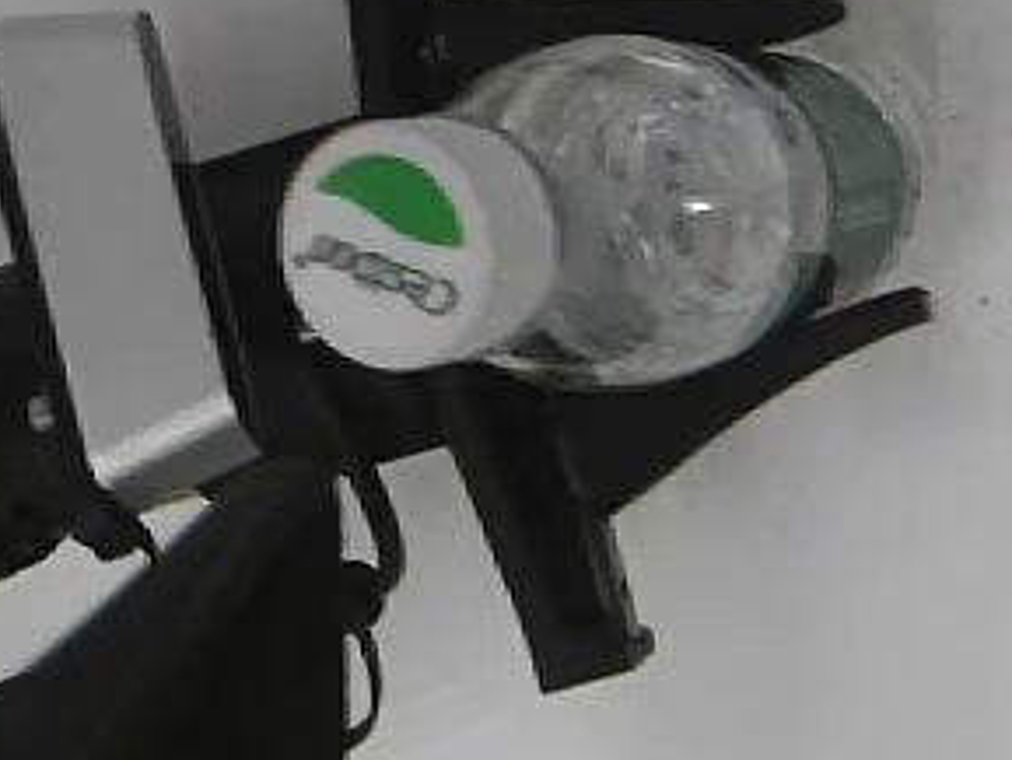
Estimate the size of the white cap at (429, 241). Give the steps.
True size ≈ 3.4 cm
Opposite edges: (281, 260), (555, 226)
Apparent size = sqrt((555 - 281)^2 + (260 - 226)^2) = 276 px
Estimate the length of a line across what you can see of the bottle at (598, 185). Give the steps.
True size ≈ 5.6 cm
Opposite edges: (598, 40), (598, 387)
Apparent size = 387 - 40 = 347 px
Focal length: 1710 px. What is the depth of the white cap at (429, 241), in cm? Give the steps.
Depth = focal length * true size / apparent size = 1710 * 3.4 / 276 = 21.1 cm
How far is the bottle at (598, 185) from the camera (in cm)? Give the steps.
Depth = focal length * true size / apparent size = 1710 * 5.6 / 347 = 27.6 cm
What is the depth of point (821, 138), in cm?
31.0
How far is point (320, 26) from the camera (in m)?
0.416
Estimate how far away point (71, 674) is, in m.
0.088
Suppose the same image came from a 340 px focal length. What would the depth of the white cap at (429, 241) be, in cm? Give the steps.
Depth = focal length * true size / apparent size = 340 * 3.4 / 276 = 4.2 cm
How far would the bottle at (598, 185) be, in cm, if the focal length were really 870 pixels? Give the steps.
Depth = focal length * true size / apparent size = 870 * 5.6 / 347 = 14.0 cm
